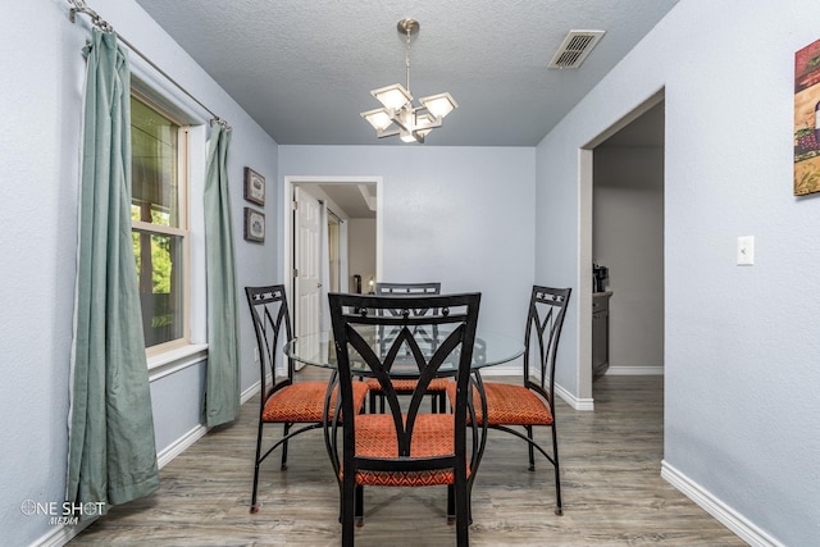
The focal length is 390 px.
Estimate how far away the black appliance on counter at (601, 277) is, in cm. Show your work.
Endpoints: (599, 264), (599, 292)
True size ≈ 27.7 cm
Size in the image = 292 - 264 = 28 px
Depth = focal length × true size / size in the image = 390 × 27.7 / 28 = 385.8 cm
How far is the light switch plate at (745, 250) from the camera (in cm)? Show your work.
Endpoints: (746, 236), (745, 266)
True size ≈ 11.7 cm
Size in the image = √((746 - 745)² + (266 - 236)²) = 30 px
Depth = focal length × true size / size in the image = 390 × 11.7 / 30 = 152.1 cm
